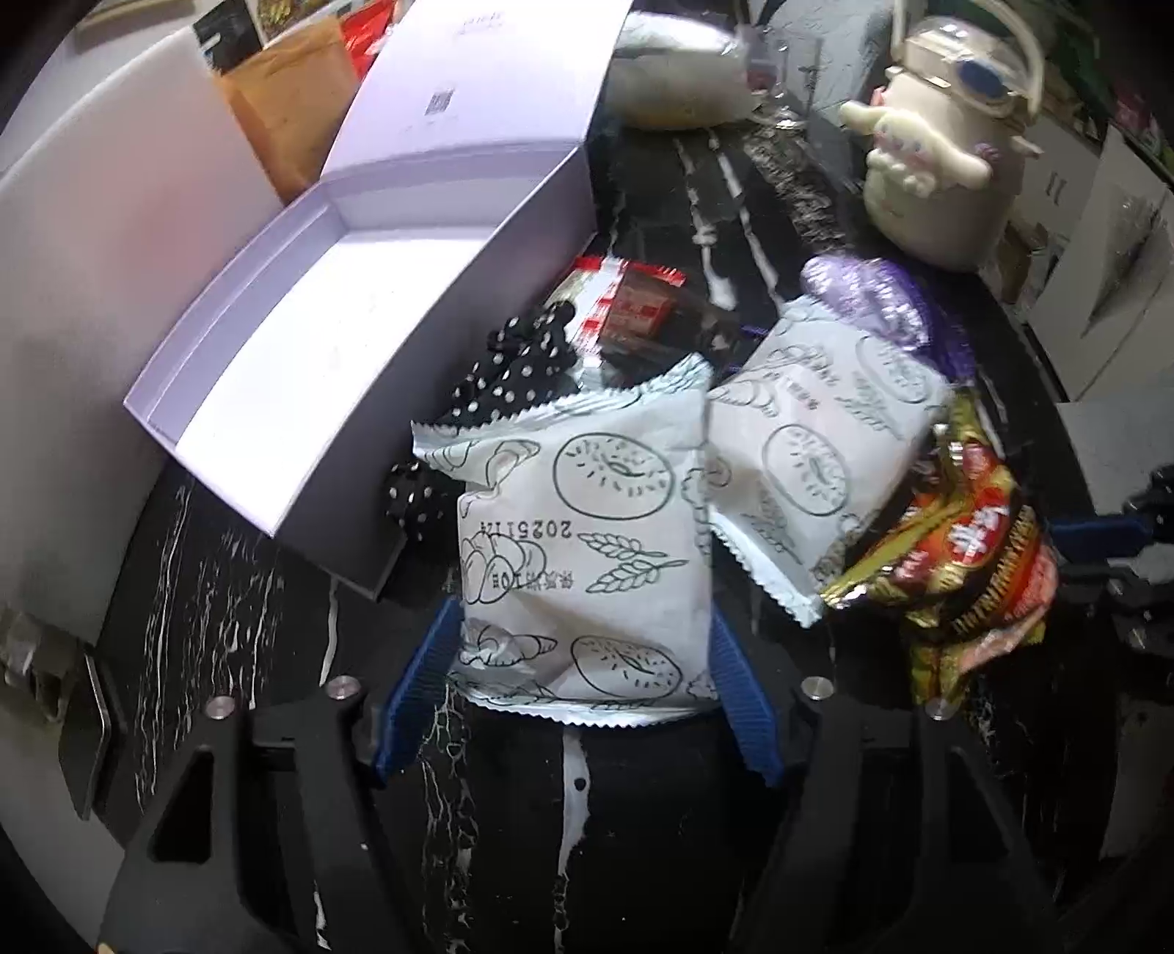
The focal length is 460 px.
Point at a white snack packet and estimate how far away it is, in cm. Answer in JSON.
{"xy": [580, 529], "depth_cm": 10.0}
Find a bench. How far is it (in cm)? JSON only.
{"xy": [243, 588], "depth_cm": 15.8}
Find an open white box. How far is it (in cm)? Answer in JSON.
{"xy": [243, 412], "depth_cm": 21.1}
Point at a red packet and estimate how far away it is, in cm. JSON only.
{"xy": [632, 301], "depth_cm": 17.2}
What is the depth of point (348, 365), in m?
0.211
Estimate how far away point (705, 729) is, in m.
0.114
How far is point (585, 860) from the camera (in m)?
0.098
